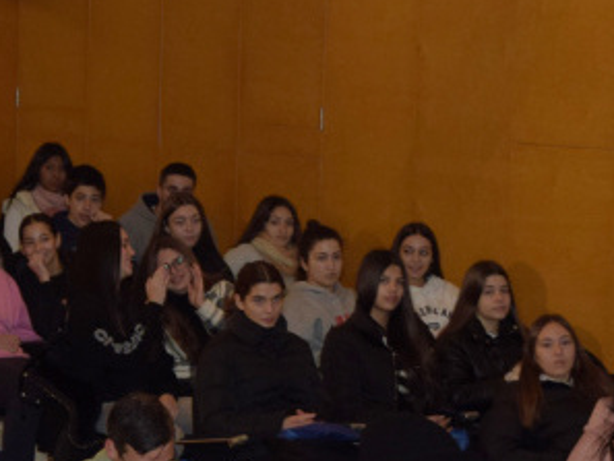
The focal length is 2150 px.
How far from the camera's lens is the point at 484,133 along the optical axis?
30.5 feet

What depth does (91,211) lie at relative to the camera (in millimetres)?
9746

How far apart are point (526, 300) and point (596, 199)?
1.84 feet

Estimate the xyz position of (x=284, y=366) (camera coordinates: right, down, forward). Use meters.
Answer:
(-0.08, 0.46, 7.21)

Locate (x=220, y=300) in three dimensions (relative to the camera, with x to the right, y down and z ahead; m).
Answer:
(-0.33, 0.27, 8.09)

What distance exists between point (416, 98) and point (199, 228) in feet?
3.93

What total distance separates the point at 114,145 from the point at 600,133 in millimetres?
2900

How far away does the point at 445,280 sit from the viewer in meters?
9.04

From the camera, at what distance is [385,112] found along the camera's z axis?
31.6 ft

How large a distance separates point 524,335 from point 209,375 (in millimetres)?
1441

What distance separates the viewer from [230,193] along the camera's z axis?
1026 centimetres

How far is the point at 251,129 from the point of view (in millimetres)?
10171

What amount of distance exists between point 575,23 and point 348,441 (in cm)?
279

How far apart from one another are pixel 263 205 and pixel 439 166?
32.9 inches

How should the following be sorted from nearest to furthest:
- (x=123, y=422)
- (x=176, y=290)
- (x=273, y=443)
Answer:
(x=123, y=422) < (x=273, y=443) < (x=176, y=290)

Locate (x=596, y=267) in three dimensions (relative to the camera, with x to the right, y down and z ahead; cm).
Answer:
(118, 15, 889)

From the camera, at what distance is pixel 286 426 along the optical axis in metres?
6.73

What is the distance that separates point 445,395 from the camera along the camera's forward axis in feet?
25.0

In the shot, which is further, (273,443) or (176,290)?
(176,290)

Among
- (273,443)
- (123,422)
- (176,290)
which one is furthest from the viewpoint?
(176,290)

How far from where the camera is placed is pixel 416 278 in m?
8.61

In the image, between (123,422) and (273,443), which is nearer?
(123,422)
